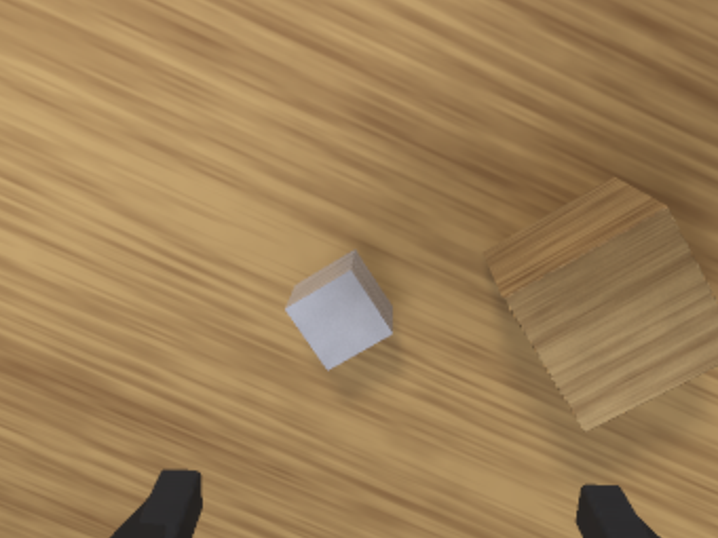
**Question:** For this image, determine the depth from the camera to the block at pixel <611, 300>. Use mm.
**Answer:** 231 millimetres

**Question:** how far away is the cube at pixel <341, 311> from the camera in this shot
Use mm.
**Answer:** 267 millimetres

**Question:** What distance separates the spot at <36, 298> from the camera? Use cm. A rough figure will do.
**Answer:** 30 centimetres

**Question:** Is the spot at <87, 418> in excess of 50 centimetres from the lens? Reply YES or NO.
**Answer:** NO

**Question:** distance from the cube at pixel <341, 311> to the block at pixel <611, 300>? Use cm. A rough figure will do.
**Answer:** 10 centimetres

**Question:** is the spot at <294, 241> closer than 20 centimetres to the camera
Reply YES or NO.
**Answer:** NO

